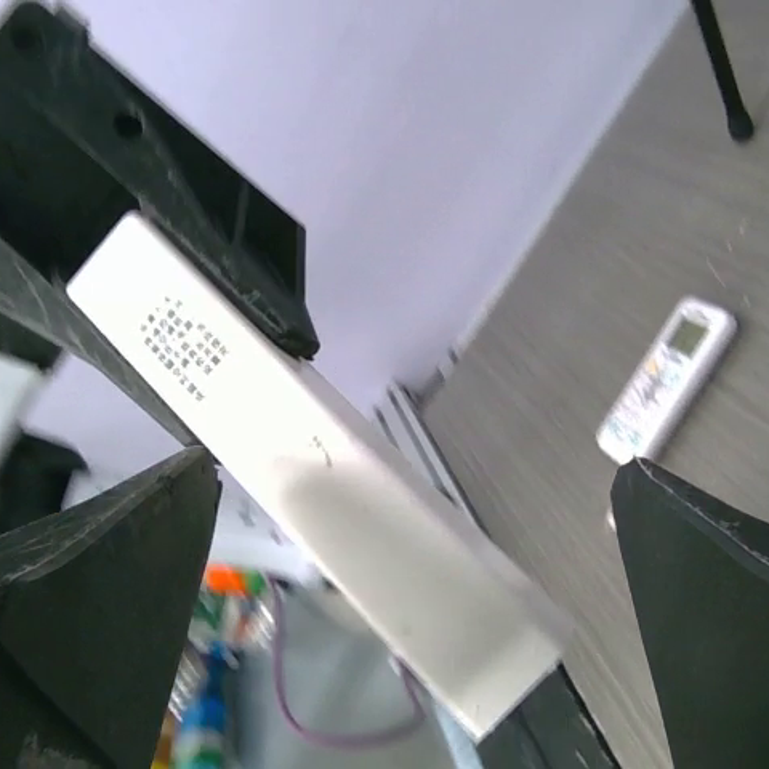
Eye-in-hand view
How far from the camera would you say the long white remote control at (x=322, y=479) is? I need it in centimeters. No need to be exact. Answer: about 16 cm
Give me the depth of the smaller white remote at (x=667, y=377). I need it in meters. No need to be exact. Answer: about 0.50 m
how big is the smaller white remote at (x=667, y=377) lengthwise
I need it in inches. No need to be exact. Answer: about 5 in
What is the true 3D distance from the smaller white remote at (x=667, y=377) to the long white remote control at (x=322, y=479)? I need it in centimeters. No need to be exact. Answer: about 40 cm
